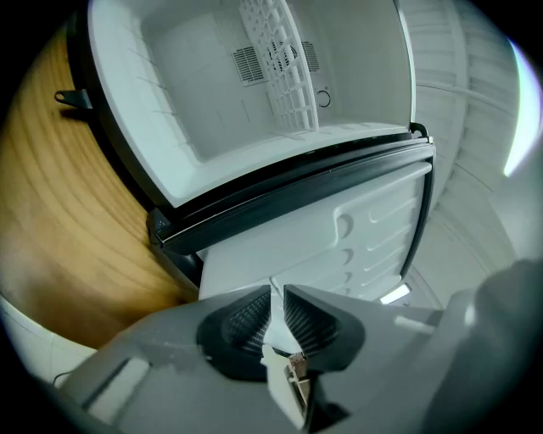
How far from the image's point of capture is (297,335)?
8.0 cm

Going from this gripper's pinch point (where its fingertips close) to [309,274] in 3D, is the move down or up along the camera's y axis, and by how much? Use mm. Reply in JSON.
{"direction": "down", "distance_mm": 27}

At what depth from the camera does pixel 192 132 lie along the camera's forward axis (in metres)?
0.234

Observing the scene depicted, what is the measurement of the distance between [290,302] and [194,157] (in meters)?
0.275

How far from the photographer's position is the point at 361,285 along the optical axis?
243mm

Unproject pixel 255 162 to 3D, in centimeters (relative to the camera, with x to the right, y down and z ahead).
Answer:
(-2.3, -6.5, 13.4)

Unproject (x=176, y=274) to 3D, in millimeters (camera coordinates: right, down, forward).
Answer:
(-121, 66, 125)

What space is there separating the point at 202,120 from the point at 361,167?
33.4 centimetres

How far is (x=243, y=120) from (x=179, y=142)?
6.51 inches

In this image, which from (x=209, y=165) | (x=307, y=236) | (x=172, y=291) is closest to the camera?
(x=307, y=236)

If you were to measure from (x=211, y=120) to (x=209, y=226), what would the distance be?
283 millimetres

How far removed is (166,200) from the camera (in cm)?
12.3

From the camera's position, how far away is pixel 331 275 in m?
0.194

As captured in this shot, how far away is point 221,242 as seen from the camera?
0.124 m

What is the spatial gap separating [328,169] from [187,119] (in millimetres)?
330

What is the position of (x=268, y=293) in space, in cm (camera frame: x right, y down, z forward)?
(-0.6, 5.7, 9.1)

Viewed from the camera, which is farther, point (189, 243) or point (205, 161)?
point (205, 161)

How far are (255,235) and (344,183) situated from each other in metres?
0.102

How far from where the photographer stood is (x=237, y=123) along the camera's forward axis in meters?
0.256

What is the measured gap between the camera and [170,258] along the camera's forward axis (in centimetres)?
11.4

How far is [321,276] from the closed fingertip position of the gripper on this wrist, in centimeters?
10.9

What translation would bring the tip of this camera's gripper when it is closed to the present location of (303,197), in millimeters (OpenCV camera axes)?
(17, -74, 8)

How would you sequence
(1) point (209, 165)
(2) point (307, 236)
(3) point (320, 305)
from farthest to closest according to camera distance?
(1) point (209, 165)
(2) point (307, 236)
(3) point (320, 305)

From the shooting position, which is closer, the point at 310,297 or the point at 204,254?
the point at 310,297

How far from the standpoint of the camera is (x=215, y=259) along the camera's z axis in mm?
110

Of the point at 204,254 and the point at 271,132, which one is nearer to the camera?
the point at 204,254

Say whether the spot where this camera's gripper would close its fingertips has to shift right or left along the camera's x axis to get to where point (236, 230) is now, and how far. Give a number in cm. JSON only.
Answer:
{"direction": "left", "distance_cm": 4.6}
